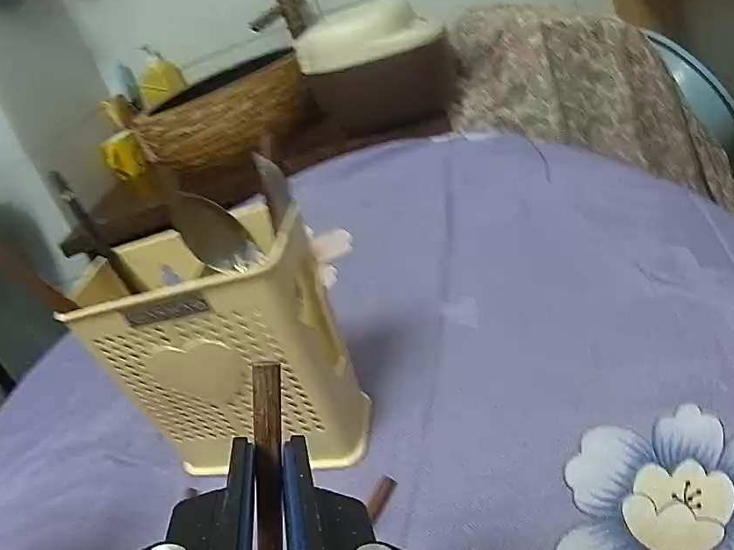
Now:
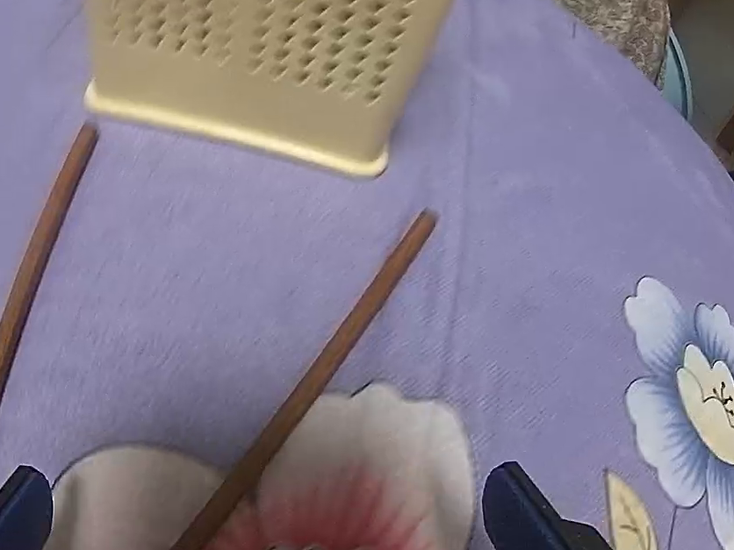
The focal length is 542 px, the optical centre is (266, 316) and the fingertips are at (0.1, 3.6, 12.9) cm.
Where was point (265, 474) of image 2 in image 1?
out of view
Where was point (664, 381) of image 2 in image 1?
[605, 517]
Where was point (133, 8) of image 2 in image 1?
[178, 425]
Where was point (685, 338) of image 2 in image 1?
[638, 462]
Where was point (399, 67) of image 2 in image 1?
[321, 406]
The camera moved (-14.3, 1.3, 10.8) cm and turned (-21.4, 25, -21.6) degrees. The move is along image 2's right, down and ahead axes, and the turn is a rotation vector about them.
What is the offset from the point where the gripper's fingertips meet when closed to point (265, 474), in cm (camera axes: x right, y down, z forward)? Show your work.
Same point in image 1: out of view, so can't triangulate
Depth ≈ 13.9 cm
Right of the camera ≈ 0.0 cm
Down from the camera ≈ 4.2 cm
From the fingertips = (right, down, depth) - fingertips = (0.0, 4.2, 13.9) - (0.1, 3.6, 12.9) = (-0.1, 0.6, 1.0) cm
Between the fingers? maybe
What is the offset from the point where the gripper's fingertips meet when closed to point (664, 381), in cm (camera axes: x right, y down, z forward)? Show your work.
Same point in image 1: (605, 517)
Lens distortion: too large to triangulate
Depth ≈ 18.3 cm
Right of the camera ≈ 16.9 cm
Down from the camera ≈ 2.8 cm
From the fingertips = (right, down, depth) - fingertips = (16.9, 2.8, 18.3) - (0.1, 3.6, 12.9) = (16.8, -0.8, 5.4) cm
Between the fingers? no
